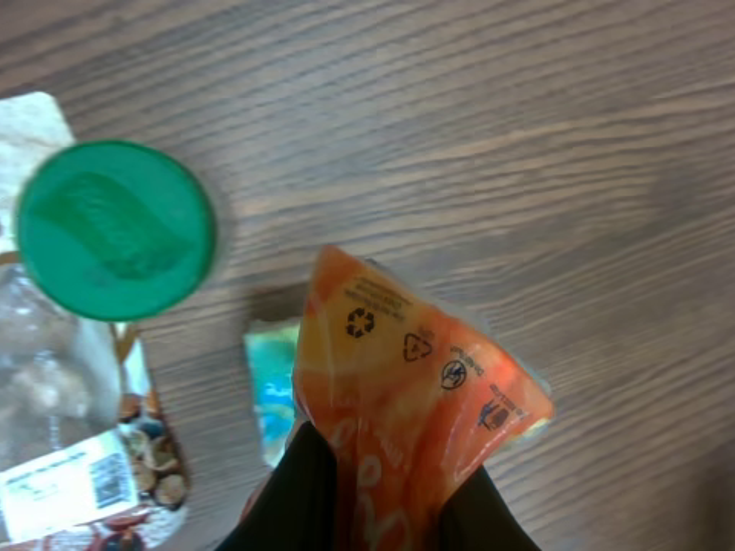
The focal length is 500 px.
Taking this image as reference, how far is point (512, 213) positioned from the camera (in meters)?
0.286

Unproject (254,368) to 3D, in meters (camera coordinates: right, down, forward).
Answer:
(-0.055, 0.045, 0.243)

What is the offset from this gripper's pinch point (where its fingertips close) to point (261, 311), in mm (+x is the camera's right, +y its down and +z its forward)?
(-59, -15, 174)

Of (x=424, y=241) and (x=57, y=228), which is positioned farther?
(x=424, y=241)

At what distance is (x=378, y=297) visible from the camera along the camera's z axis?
0.269 ft

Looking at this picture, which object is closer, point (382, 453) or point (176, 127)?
point (382, 453)

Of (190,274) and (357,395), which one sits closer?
(357,395)

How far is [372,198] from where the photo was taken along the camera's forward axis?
0.895 ft

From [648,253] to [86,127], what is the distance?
32.3 cm

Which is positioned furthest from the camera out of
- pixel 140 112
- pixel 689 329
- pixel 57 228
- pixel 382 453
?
pixel 689 329

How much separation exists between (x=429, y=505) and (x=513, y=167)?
0.820 feet

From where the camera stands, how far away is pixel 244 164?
0.261 meters

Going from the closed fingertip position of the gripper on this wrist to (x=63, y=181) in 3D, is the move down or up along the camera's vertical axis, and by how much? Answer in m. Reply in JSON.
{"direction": "up", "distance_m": 0.066}

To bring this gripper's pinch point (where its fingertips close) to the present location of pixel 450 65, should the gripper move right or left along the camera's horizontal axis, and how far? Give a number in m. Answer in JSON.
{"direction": "right", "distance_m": 0.045}

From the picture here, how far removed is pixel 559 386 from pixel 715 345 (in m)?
0.112

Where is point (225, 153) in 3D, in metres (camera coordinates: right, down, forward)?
(-0.073, -0.063, 0.259)

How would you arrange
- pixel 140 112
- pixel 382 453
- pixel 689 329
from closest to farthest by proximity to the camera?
pixel 382 453
pixel 140 112
pixel 689 329

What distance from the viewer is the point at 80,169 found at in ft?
0.567

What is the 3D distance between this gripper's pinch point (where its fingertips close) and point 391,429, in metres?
0.028

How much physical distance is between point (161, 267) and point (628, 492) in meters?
0.313

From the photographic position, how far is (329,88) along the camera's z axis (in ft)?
0.867

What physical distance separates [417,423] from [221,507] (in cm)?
24.9

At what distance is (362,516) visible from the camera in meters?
0.067

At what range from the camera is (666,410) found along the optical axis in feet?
1.030

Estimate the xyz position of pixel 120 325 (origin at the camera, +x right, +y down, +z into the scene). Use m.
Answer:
(-0.126, 0.025, 0.254)

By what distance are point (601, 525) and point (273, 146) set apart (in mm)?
309

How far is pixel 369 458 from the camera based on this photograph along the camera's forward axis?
0.069 m
